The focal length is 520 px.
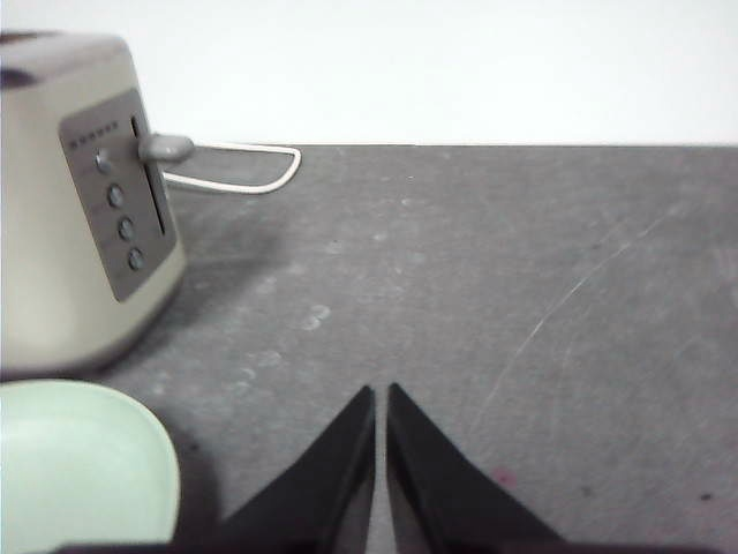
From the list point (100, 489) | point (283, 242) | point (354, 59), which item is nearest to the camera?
point (100, 489)

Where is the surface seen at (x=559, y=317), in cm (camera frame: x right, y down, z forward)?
(12.6, 2.9, 36.1)

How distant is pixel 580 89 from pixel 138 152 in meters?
0.540

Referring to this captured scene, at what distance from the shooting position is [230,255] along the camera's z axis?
0.458 metres

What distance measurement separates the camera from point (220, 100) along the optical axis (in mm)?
713

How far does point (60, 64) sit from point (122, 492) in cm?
21.2

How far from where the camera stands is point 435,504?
0.240 ft

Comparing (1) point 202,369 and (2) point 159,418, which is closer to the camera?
(2) point 159,418

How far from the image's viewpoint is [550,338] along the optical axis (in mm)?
343

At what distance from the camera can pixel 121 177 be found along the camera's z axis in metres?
0.309

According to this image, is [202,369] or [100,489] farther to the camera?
[202,369]

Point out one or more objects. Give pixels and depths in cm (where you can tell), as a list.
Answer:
- button panel (121, 208): 31.1 cm
- white cable (256, 189)
- plate (69, 473): 26.0 cm
- grey lever (167, 146): 32.1 cm

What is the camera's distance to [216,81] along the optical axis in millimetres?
700

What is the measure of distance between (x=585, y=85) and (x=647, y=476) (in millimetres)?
532

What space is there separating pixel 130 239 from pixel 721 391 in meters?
0.359

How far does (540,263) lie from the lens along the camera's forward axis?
16.76 inches

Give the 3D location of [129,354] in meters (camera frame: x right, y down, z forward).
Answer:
(-0.164, 0.052, 0.345)

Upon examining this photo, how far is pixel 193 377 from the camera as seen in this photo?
0.324 metres
